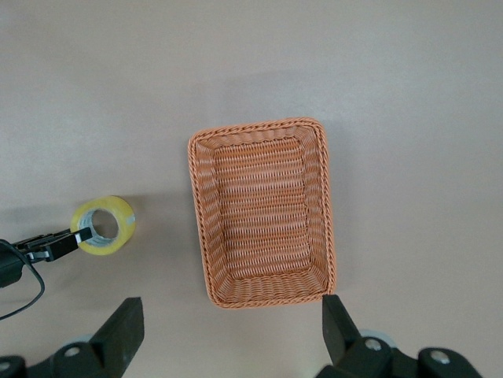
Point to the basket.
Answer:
[200, 213]
